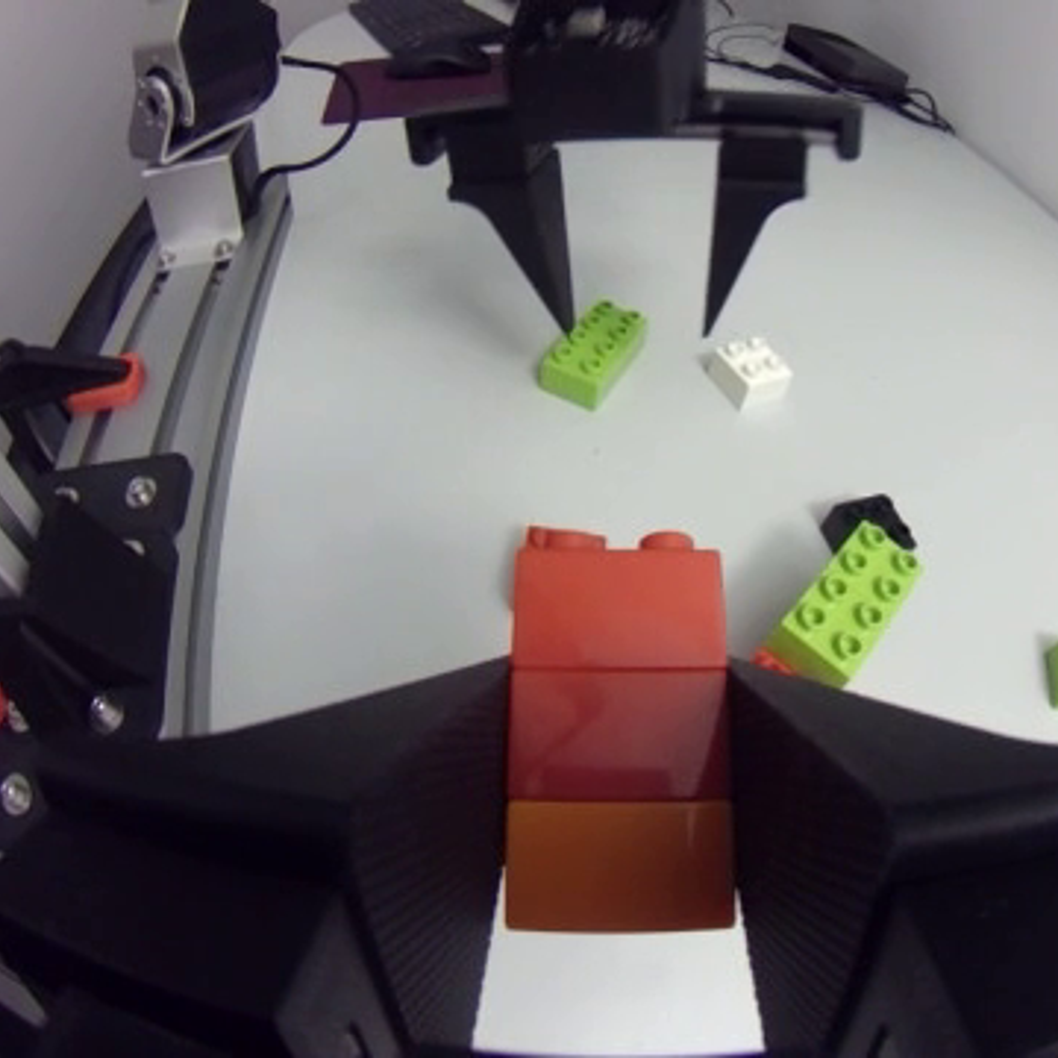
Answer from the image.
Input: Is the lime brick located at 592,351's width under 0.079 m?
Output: yes
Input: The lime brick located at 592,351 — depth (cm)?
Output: 32.9 cm
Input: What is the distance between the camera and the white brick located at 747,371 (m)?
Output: 0.335 m
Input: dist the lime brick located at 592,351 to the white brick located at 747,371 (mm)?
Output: 80 mm
